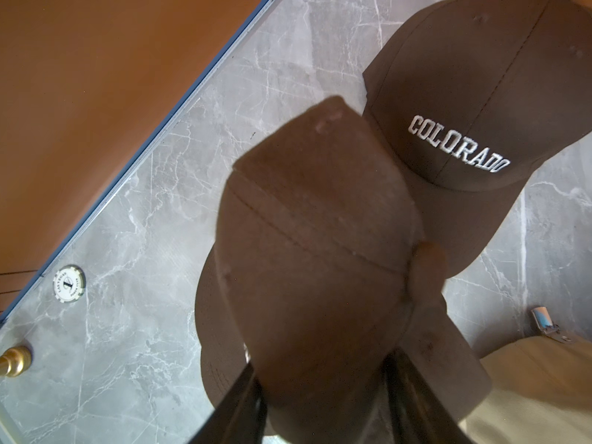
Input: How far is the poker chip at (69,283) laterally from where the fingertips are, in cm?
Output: For the fingers to line up with the poker chip at (69,283), the hand should shift 30.3 cm to the left.
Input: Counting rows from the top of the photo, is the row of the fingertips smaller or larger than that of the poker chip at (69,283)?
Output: The row number is larger for the fingertips.
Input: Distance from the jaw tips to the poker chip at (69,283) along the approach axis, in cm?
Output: Counting only the direction the gripper points, the poker chip at (69,283) is ahead of the jaw tips by 16.2 cm.
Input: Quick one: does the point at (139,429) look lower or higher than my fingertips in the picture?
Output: In the picture, the point at (139,429) appears lower than the fingertips.
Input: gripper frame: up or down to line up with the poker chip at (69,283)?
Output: To aim directly at the poker chip at (69,283), the end effector must shift, in its own frame, down.
